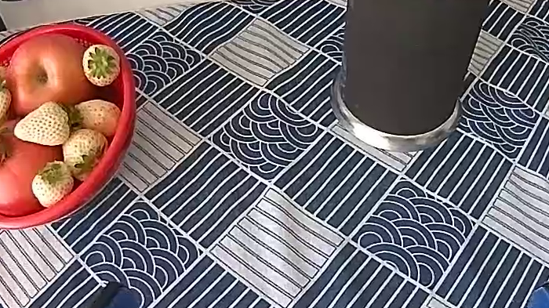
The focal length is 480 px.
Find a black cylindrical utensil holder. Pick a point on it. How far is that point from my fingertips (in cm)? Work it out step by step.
Where the fingertips would meet: at (328, 277), depth: about 13.1 cm
Black cylindrical utensil holder: at (412, 35), depth: about 31.6 cm
Forward = object depth - fingertip depth = 31.6 - 13.1 = 18.5 cm
Right of the fingertips: about 5.6 cm
Down from the fingertips: about -11.3 cm
Total distance = sqrt(forward^2 + right^2 + down^2) = sqrt(18.5^2 + 5.6^2 + (-11.3)^2) = 22.4 cm
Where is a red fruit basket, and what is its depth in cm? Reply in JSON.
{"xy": [120, 92], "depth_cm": 34.5}
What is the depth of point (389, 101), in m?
0.372
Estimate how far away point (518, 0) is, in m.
0.549
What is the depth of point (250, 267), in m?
0.339
